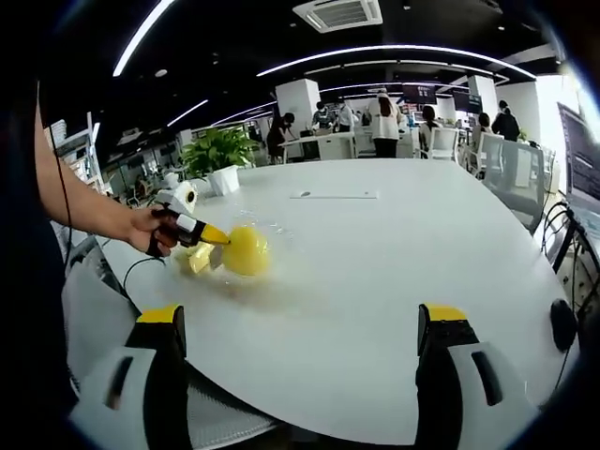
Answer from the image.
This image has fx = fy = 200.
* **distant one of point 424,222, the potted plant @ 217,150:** the potted plant @ 217,150
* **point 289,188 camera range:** 78 cm
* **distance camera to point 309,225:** 48 cm
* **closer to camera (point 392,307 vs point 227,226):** point 392,307
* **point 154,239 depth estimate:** 30 cm
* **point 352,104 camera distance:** 519 cm
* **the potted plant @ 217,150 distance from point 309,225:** 60 cm
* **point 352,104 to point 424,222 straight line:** 616 cm
